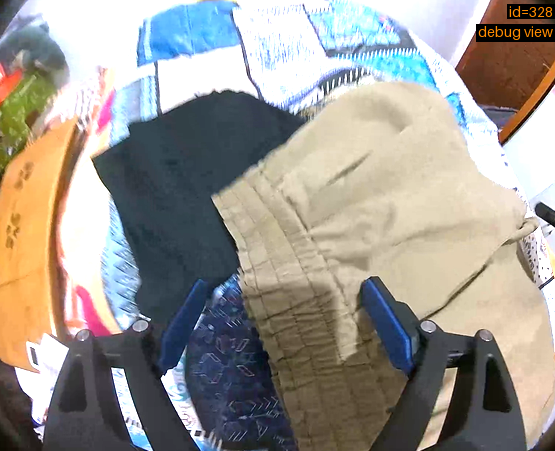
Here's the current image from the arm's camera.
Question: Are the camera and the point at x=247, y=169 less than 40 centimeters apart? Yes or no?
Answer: Yes.

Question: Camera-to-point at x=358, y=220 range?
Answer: 13.8 centimeters.

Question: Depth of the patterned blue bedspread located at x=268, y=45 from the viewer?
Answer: 33.6 centimeters.

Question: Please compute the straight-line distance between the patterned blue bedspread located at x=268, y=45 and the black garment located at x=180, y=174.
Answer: 31.9 centimeters.

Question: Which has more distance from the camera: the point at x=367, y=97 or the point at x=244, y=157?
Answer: The point at x=244, y=157.

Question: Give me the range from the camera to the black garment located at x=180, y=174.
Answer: 24.1 centimeters.

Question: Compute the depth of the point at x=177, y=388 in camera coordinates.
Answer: 13.8 centimeters.

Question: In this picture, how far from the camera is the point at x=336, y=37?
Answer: 34.9 centimeters.

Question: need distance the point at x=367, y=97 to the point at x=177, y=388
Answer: 31.4 centimeters.

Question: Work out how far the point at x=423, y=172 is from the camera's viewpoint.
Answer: 13.5 centimeters.

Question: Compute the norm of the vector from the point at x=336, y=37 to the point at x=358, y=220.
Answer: 46.0 centimeters.

